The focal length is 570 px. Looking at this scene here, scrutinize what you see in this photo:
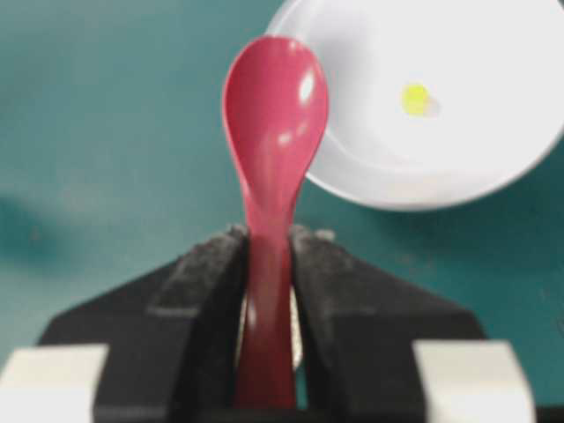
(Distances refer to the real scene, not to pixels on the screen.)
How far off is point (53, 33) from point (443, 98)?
279mm

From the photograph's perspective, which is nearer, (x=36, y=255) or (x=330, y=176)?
(x=330, y=176)

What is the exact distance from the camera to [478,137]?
0.303 m

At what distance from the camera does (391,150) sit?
317mm

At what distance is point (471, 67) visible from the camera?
1.051 ft

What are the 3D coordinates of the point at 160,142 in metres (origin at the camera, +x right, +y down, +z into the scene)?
(-0.075, -0.050, 0.366)

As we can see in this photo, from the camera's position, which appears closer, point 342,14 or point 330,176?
point 330,176

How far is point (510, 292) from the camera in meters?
0.297

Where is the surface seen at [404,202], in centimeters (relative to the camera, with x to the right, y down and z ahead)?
(5.6, -0.8, 25.3)

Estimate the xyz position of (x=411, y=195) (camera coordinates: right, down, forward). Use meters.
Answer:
(0.061, -0.011, 0.264)

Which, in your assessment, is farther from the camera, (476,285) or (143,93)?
(143,93)

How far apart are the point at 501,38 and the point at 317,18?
3.91 inches

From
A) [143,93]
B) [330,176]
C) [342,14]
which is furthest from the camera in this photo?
[143,93]

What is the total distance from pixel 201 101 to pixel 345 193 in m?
0.152

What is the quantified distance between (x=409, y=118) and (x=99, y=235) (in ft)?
0.649

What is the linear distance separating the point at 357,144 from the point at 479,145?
0.210 feet

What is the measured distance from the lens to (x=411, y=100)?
12.30 inches

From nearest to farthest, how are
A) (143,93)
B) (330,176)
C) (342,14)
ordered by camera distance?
(330,176) → (342,14) → (143,93)

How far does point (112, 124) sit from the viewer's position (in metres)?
0.377

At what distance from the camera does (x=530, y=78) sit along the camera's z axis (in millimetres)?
288

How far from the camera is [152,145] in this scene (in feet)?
1.201

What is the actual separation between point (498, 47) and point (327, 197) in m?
0.123

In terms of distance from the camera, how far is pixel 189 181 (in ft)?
1.158
